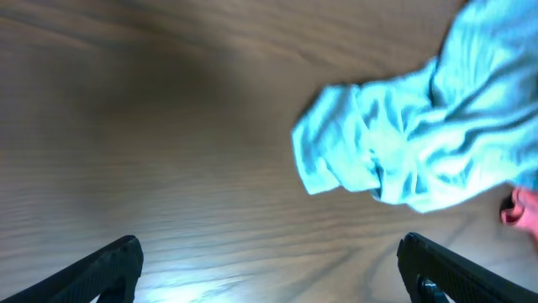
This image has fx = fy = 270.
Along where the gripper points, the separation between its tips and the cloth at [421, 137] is 7.7 inches.
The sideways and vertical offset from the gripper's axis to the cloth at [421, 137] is 6.3 inches to the right and 1.6 inches down.
